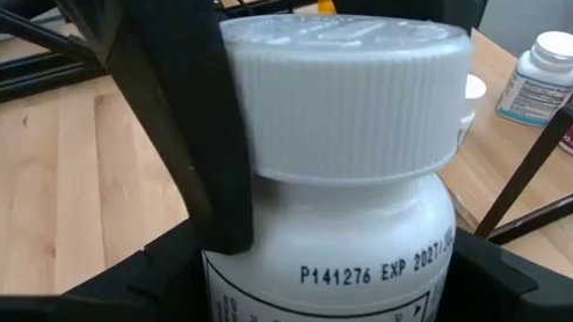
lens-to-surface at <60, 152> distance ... 44.8 cm.
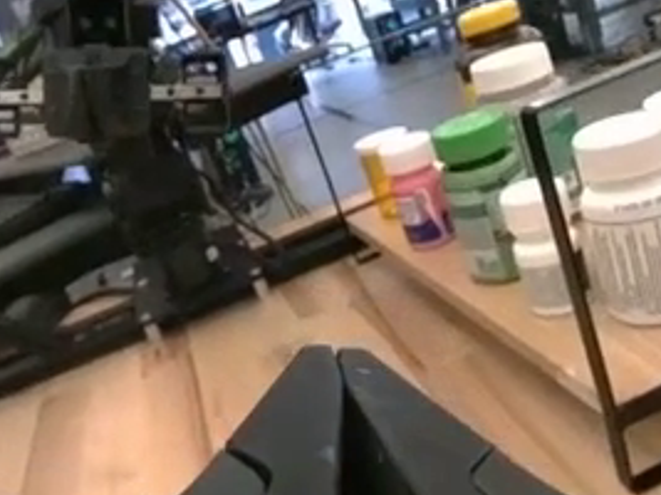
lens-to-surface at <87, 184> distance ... 106.3 cm.
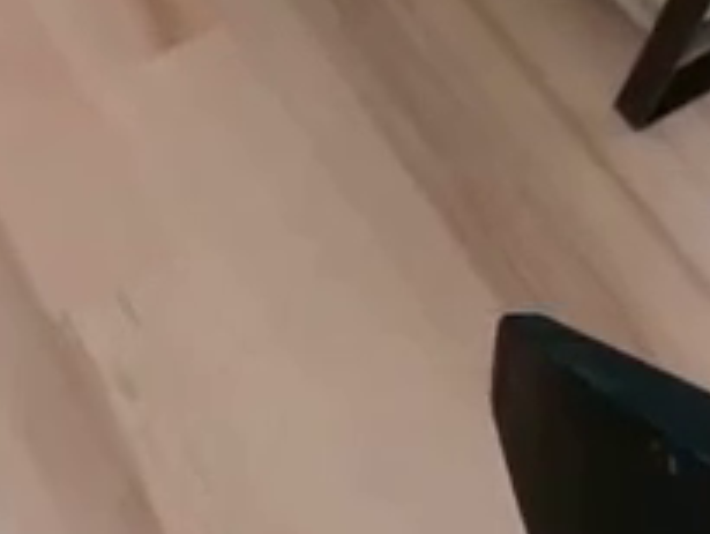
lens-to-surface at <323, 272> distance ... 32.5 cm.
